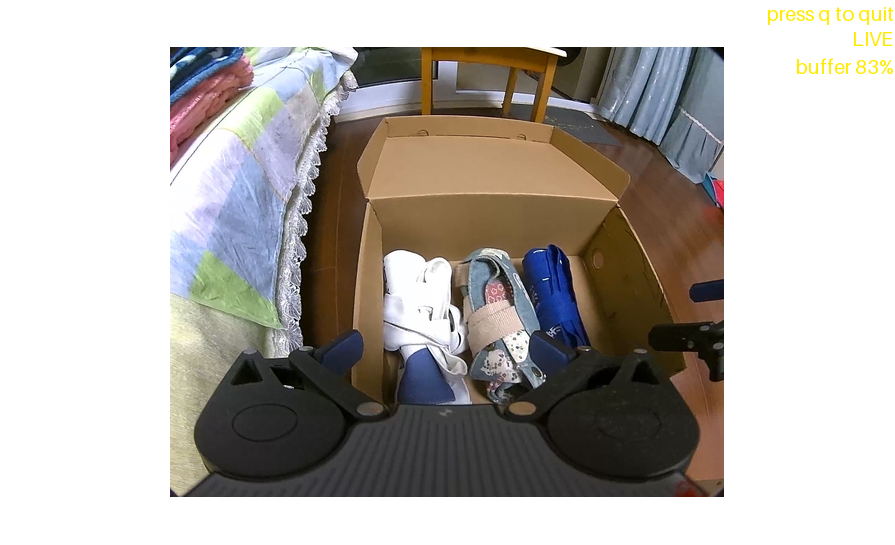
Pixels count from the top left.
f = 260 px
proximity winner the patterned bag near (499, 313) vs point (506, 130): The patterned bag near (499, 313)
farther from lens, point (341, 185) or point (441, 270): Point (341, 185)
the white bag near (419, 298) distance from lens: 10.9 in
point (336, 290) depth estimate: 20.9 in
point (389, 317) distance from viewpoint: 10.2 in
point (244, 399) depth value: 2.1 in
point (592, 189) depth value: 12.4 in
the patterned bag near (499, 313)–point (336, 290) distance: 15.8 in
